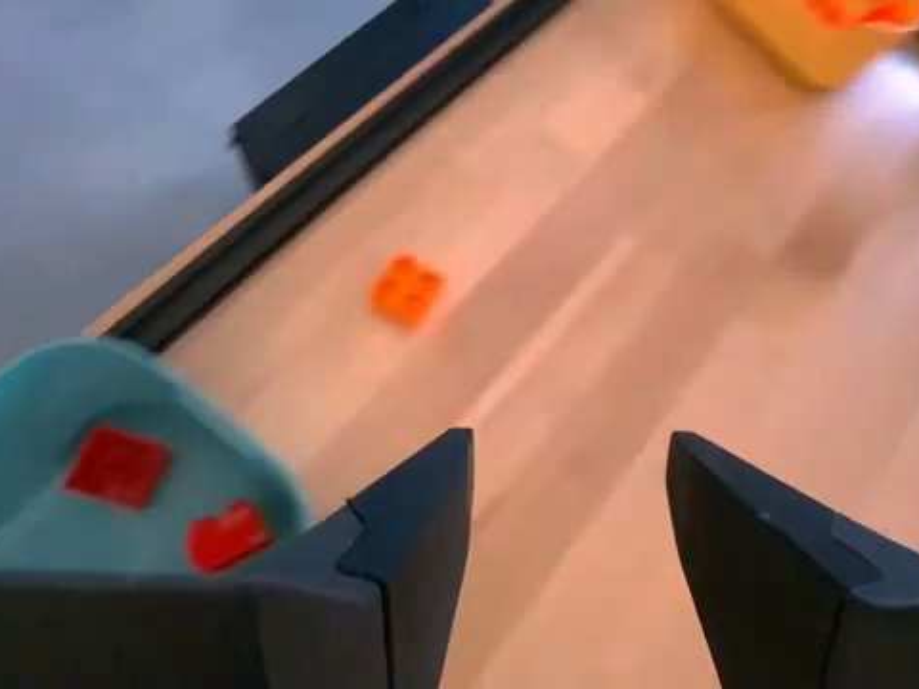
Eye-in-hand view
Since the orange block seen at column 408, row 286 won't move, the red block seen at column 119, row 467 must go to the right in the image to meet it.
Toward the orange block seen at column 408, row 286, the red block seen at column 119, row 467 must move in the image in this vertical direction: up.
